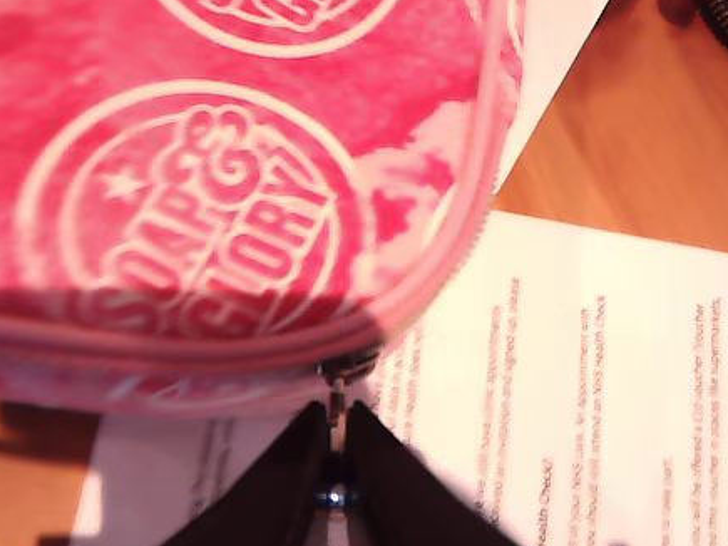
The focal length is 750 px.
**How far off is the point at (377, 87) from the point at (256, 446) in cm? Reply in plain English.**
roughly 10.5 cm

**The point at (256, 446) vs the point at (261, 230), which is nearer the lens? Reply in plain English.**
The point at (261, 230) is closer to the camera.

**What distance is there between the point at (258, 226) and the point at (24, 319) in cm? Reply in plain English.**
About 3.8 cm apart.

